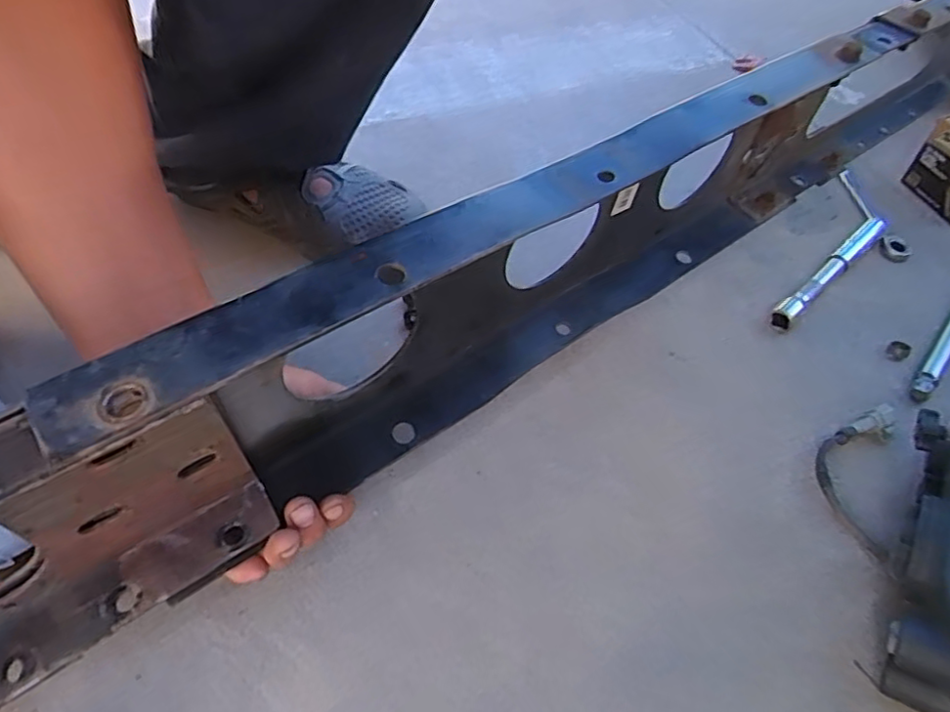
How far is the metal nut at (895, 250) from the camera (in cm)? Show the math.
Endpoints: (879, 249), (910, 249)
True size ~ 2.9 cm
Size in pixels = 910 - 879 = 31 px
Focal length ~ 630 px
Distance from the camera = focal length * true size / size in pixels = 630 * 2.9 / 31 = 58.9 cm
